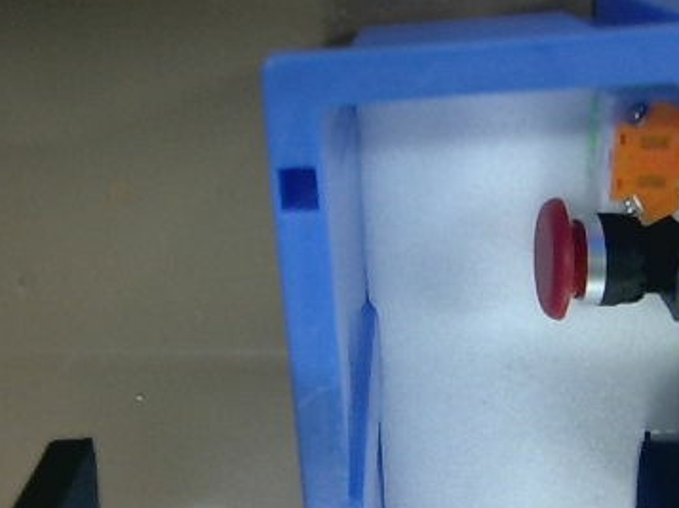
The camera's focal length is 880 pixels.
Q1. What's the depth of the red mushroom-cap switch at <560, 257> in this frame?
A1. 25.3 centimetres

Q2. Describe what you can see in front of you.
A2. A blue plastic bin with a whitish bottom sits on a brownish surface. Inside it, towards the right, is a push button with a red mushroom-shaped cap, a silver collar and a black body, next to an orange part with metal screws. Dark objects poke into view at the lower left and lower right edges.

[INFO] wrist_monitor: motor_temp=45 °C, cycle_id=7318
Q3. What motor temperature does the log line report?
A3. The log line reports a motor temperature of 45 °C.

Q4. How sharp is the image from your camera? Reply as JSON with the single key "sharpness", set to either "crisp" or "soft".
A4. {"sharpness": "soft"}

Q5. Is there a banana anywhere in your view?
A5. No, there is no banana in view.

